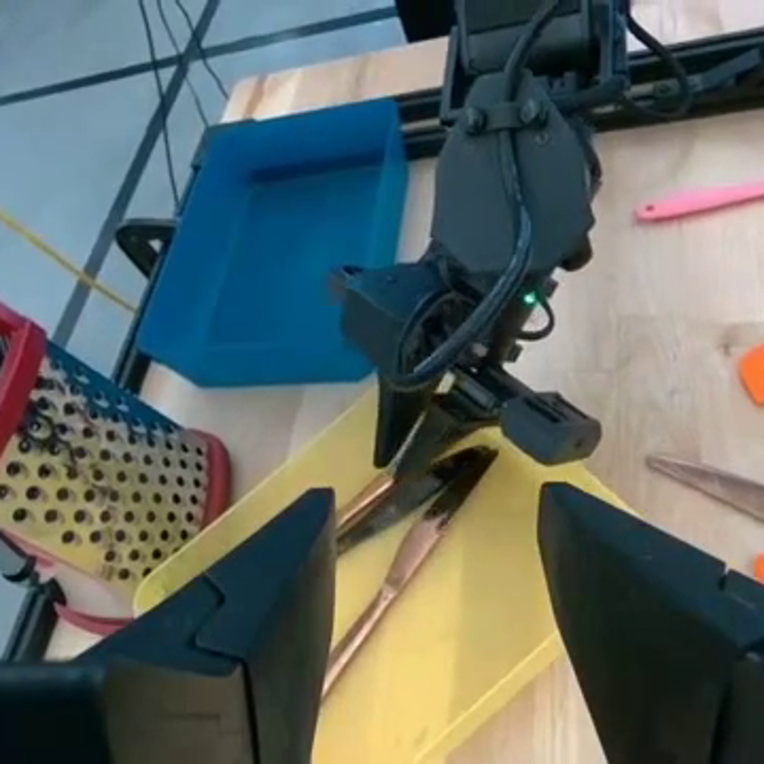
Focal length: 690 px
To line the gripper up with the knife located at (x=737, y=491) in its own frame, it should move 0.204 m to the right and 0.137 m down.
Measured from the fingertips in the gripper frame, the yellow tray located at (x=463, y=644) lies 0.045 m to the right, 0.225 m down and 0.233 m forward.
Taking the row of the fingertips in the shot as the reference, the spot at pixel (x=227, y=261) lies above it.
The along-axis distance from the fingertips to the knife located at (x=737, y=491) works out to 0.258 m.
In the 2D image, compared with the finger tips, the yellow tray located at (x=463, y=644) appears lower.
